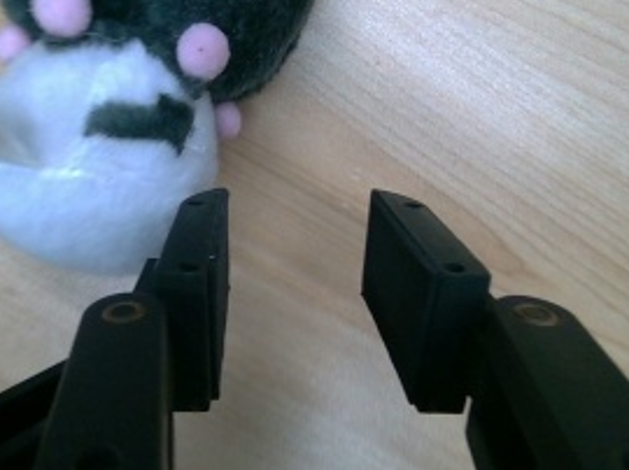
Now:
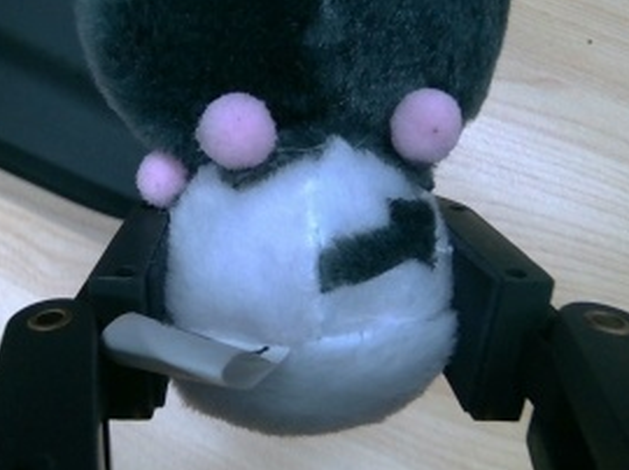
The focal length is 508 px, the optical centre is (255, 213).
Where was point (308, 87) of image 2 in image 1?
moved
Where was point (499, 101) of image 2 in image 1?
out of view
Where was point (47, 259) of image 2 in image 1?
out of view
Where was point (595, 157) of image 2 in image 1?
out of view
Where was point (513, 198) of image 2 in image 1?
out of view
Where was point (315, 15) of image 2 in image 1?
moved
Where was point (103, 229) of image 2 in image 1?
out of view
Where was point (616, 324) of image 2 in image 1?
on the gripper
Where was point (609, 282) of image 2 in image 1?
out of view
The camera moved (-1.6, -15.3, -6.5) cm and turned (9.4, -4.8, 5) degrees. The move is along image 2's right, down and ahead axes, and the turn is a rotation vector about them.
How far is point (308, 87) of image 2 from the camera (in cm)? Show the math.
In image 1: it moved, so can't triangulate
Depth by eye ~ 6.7 cm
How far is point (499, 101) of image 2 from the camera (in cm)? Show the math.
In image 1: out of view, so can't triangulate
Depth by eye ~ 22.3 cm
